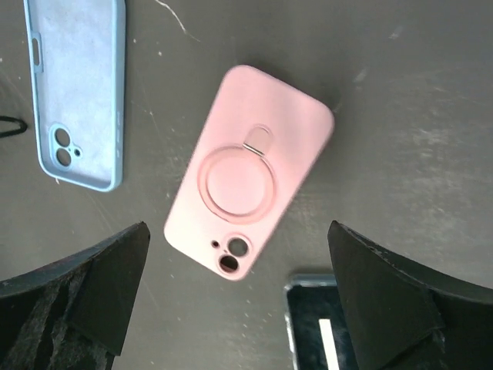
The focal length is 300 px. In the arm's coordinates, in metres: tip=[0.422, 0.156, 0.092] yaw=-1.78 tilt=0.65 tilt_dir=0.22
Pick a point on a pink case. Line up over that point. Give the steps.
Pink case: pixel (246, 200)
Going straight down, the gripper lands at: (268, 192)
Offset right in the image ≈ -0.016 m
Offset up in the image ≈ -0.008 m
Image right, in the arm's axes = (cos(yaw), sin(yaw)) = (cos(-1.78), sin(-1.78)) = (-0.208, -0.978)
Image up, in the arm's axes = (-sin(yaw), cos(yaw)) = (0.978, -0.208)
Move = offset right × image right + offset up × image up = -0.016 × (-0.208, -0.978) + (-0.008) × (0.978, -0.208) = (-0.004, 0.017) m
Target = tip + move = (0.422, 0.156) + (-0.004, 0.017) = (0.418, 0.173) m
Length of the move = √((-0.004)² + 0.017²) = 0.017 m
Already lined up (within 0.02 m)? 0.017 < 0.02, so yes
